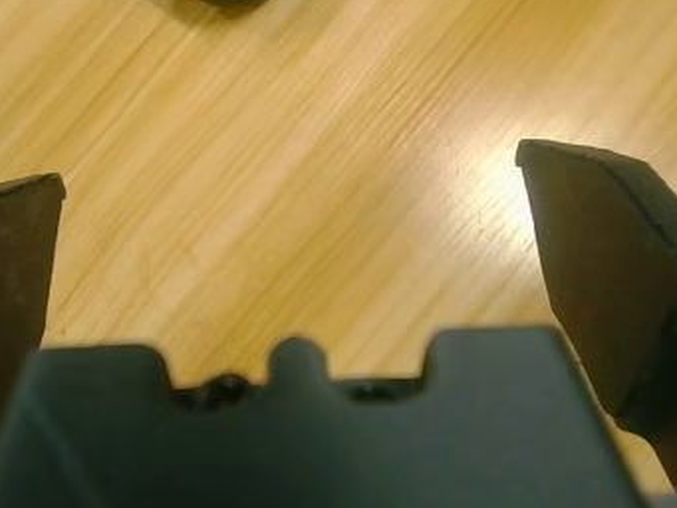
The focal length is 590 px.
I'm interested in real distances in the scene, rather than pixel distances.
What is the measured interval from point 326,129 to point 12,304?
23.2 centimetres

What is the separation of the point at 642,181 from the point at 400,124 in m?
0.23

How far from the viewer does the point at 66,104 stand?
0.31 metres

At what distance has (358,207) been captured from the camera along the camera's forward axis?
0.30 m

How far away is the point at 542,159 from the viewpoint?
0.371 ft

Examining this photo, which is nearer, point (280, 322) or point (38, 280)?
point (38, 280)

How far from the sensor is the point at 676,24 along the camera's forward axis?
0.32 meters

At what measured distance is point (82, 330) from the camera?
11.66 inches

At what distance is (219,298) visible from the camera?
0.30 metres

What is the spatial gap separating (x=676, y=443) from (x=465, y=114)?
0.807 ft

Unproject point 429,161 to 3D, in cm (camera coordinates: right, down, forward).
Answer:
(4.7, -4.8, 30.9)

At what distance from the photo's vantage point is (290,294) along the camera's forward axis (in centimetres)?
30.0

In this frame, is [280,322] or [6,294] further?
[280,322]

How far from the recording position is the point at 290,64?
1.028ft

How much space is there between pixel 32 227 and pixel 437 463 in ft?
0.28

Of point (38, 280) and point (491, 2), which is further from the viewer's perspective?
point (491, 2)

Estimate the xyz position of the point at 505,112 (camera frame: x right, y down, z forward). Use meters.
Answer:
(0.087, -0.075, 0.312)

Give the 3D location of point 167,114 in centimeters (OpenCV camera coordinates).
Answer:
(-9.3, -7.6, 30.9)

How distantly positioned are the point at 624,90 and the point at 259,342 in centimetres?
22.9

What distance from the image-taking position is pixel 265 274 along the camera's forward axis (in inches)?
11.84

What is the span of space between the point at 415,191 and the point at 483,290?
0.06m
